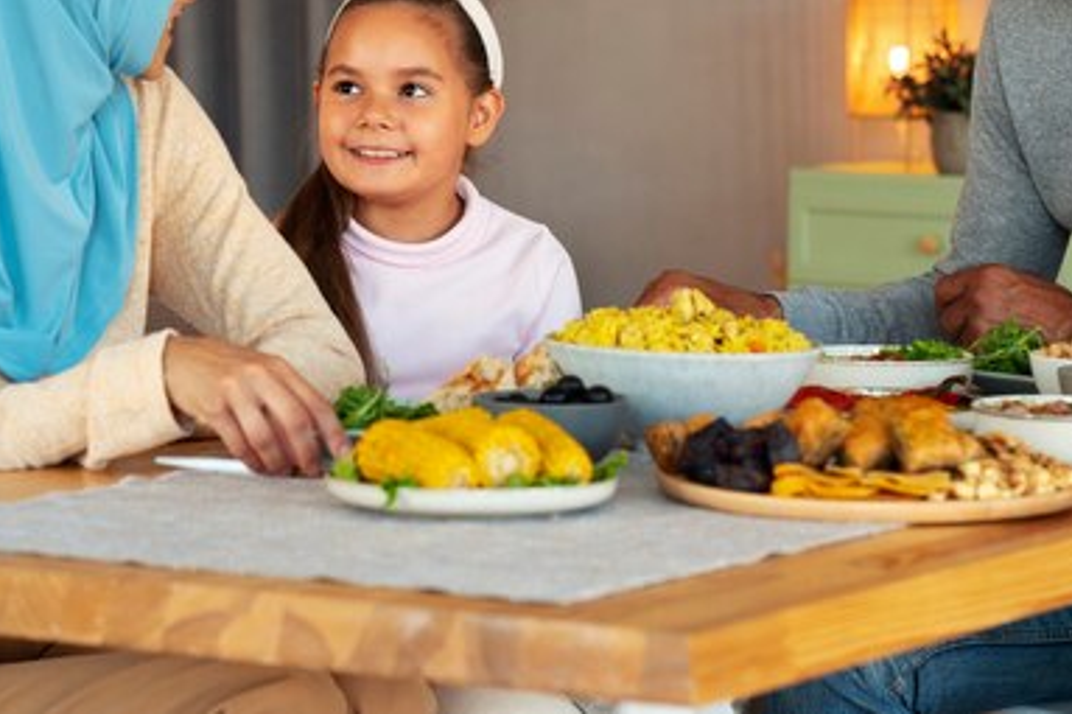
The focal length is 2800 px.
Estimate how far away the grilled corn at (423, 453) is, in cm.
170.4
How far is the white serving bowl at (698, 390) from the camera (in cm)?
196.9
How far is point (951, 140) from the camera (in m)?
5.219
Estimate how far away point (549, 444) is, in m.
1.726
